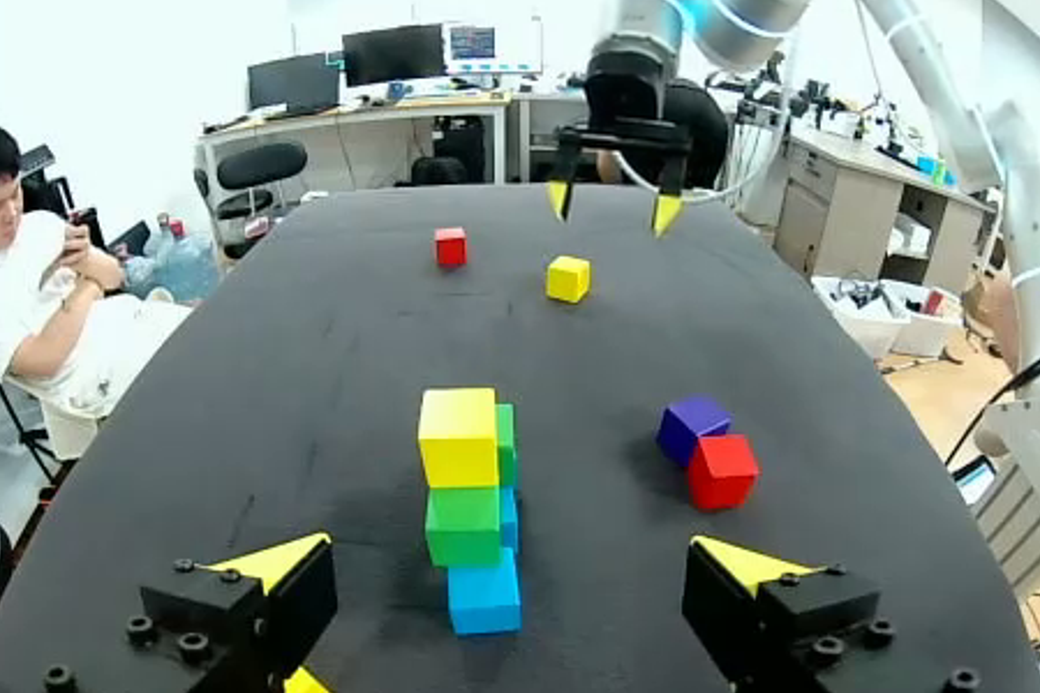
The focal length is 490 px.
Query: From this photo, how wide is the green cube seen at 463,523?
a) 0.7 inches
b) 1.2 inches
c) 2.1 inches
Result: b) 1.2 inches
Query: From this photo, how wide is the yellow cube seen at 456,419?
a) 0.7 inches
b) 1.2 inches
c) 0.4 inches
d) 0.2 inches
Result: b) 1.2 inches
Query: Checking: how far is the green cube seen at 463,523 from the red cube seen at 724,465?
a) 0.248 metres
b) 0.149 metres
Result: b) 0.149 metres
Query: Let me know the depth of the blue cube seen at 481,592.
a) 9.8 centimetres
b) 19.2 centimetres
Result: b) 19.2 centimetres
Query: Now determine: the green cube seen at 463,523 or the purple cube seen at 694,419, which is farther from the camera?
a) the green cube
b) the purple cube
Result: b) the purple cube
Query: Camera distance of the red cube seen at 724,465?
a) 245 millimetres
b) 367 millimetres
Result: a) 245 millimetres
